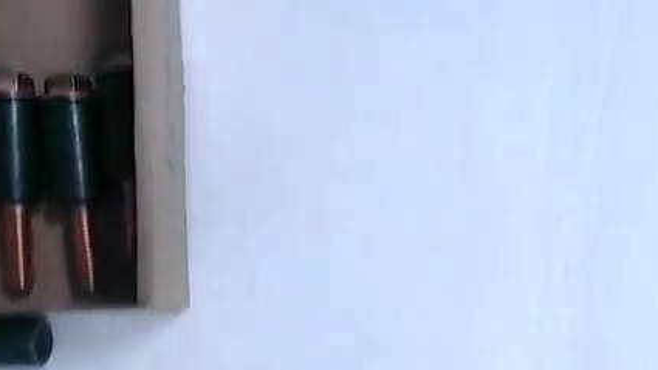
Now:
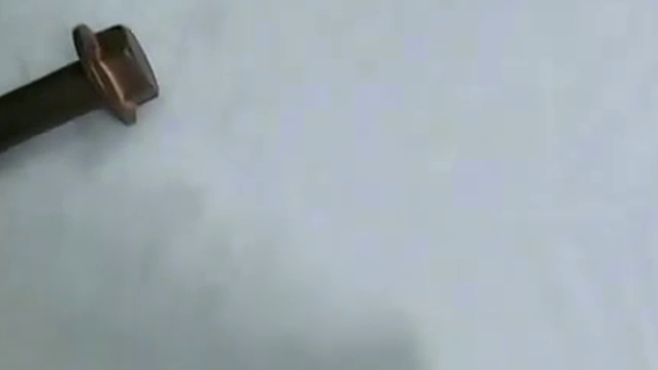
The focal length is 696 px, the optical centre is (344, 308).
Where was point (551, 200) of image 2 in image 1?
out of view
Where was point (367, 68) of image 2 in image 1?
out of view
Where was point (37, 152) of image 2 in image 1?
out of view
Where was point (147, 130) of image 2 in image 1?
out of view
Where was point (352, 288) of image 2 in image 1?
out of view
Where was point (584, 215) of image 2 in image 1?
out of view
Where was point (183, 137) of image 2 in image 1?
out of view
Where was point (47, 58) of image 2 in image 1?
out of view
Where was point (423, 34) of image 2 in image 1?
out of view
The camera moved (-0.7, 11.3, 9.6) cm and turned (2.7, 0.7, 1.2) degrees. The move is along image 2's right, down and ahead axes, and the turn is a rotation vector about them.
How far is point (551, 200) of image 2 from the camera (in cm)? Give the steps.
Same point in image 1: out of view, so can't triangulate
Depth by eye: about 15.0 cm
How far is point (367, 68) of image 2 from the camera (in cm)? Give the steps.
Same point in image 1: out of view, so can't triangulate
Depth by eye: about 15.1 cm
